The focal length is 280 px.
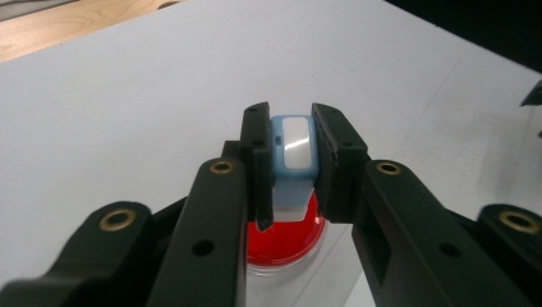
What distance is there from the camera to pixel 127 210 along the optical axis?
0.061 meters

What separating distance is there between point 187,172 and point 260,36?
0.189 meters

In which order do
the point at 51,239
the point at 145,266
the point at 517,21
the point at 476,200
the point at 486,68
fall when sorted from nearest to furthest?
the point at 145,266 → the point at 51,239 → the point at 476,200 → the point at 486,68 → the point at 517,21

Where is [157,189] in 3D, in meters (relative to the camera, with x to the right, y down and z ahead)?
(-0.076, 0.024, 0.185)

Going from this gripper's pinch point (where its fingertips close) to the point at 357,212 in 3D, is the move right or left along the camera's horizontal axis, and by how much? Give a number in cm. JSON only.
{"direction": "right", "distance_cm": 2.1}

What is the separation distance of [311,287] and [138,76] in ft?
0.718

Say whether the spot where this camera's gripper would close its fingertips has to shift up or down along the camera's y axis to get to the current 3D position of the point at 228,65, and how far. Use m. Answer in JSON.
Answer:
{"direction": "up", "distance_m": 0.081}

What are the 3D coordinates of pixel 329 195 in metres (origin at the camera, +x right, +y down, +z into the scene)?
(0.017, 0.012, 0.083)

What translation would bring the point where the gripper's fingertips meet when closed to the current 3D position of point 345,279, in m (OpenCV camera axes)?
(0.042, 0.083, 0.064)

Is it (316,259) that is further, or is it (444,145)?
(444,145)

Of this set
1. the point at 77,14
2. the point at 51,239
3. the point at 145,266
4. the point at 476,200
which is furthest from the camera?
the point at 77,14

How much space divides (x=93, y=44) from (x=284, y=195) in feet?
0.852

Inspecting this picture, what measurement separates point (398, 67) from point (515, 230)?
304mm

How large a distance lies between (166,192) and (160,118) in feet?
0.219

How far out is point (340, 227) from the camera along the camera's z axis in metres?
0.191

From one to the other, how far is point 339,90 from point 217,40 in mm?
137

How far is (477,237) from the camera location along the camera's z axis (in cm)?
6.1

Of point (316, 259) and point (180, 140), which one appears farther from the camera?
point (180, 140)

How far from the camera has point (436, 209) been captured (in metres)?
0.060

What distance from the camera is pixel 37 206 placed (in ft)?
0.546

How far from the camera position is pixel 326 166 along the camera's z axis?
8.5 centimetres

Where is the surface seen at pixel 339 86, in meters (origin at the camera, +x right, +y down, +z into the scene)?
(0.069, -0.068, 0.281)

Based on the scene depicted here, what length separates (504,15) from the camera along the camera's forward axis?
435 millimetres

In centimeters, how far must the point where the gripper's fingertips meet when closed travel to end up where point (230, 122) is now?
13.0

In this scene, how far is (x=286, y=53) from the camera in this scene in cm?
30.0

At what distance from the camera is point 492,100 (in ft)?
1.022

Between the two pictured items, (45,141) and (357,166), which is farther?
(45,141)
